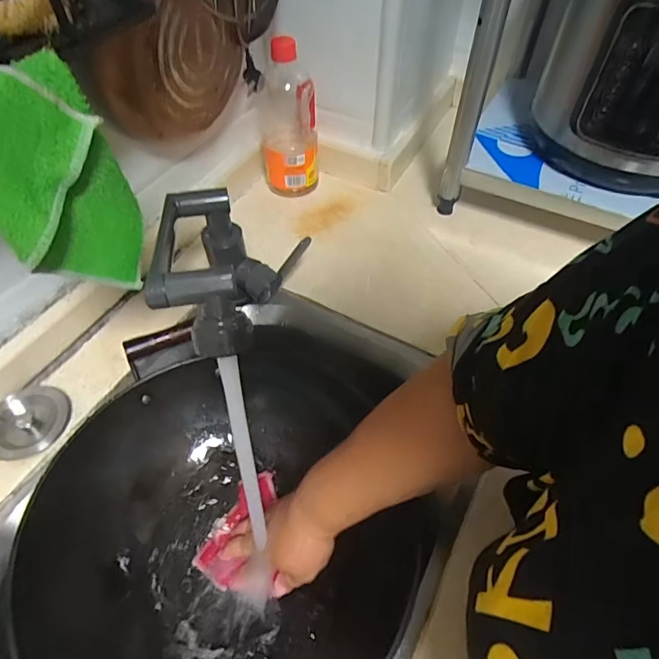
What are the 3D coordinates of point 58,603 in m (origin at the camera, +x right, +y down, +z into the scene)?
(-0.243, 0.246, 0.407)

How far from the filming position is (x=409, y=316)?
0.605 meters

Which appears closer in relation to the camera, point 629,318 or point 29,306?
point 629,318

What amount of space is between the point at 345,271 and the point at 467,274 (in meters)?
0.172

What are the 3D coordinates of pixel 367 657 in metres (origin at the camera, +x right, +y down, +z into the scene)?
(0.033, 0.283, 0.391)

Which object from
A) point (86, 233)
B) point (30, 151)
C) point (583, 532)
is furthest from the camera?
point (86, 233)

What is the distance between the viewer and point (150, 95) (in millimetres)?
501

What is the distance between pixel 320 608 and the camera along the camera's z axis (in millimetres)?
456

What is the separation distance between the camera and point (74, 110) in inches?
11.17

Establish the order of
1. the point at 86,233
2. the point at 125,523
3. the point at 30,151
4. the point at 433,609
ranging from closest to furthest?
the point at 30,151
the point at 86,233
the point at 433,609
the point at 125,523

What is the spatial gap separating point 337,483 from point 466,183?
47.7 cm

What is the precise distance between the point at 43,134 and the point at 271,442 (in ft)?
1.315

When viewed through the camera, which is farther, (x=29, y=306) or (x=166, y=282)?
(x=29, y=306)

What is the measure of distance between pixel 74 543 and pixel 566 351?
1.573 feet

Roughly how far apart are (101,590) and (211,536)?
0.379 ft

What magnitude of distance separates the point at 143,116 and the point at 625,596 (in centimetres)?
58.6

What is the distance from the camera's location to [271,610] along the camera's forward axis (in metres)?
0.464

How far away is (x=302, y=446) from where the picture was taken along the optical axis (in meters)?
0.561

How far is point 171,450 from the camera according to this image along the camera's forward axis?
0.541 meters

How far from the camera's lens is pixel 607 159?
57.5 cm

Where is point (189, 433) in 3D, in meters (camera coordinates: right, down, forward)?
(-0.170, 0.126, 0.553)

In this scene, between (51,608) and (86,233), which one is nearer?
(86,233)

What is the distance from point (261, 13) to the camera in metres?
0.557
